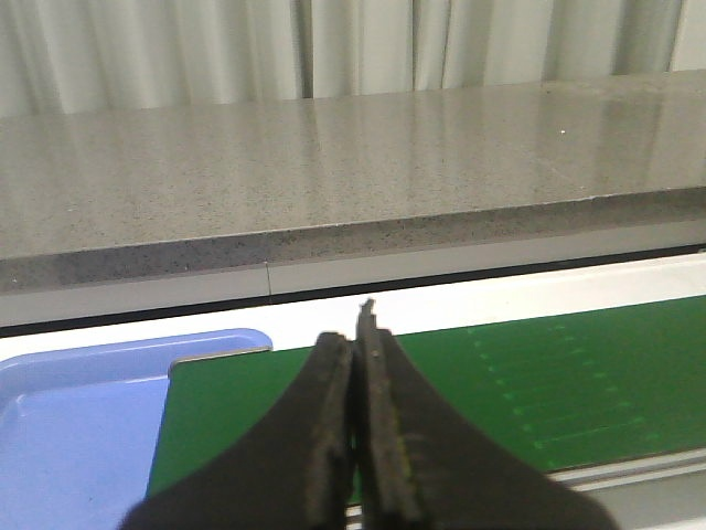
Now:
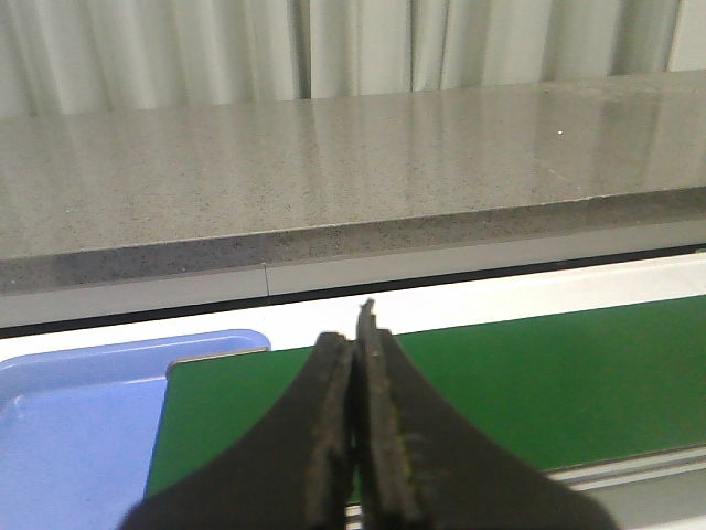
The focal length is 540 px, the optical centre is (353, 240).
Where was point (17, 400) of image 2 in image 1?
[18, 399]
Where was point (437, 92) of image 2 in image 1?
[439, 91]
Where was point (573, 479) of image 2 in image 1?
[575, 480]
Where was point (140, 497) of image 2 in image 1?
[142, 496]
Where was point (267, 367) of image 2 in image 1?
[268, 366]
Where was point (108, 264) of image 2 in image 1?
[110, 263]
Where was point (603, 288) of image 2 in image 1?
[606, 288]
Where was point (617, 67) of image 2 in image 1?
[619, 67]
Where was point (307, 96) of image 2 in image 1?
[309, 96]
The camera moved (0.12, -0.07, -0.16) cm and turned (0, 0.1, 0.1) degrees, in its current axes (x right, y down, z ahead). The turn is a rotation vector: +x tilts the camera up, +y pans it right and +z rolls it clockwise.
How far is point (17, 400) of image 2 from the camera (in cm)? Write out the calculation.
Same point in image 1: (18, 399)
Lens distortion: small
Without the rotation = (18, 399) rotated by (0, -0.1, -0.1) degrees = (17, 400)
Parallax in x = 17 − 17 = 0 px, too small to triangulate
Depth ≈ 49.5 cm
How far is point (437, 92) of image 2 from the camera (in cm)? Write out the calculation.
Same point in image 1: (439, 91)
Lens distortion: small
Without the rotation = (439, 91) rotated by (0, -0.1, -0.1) degrees = (438, 91)
Parallax in x = 438 − 437 = 1 px, too small to triangulate
Depth ≈ 117.7 cm
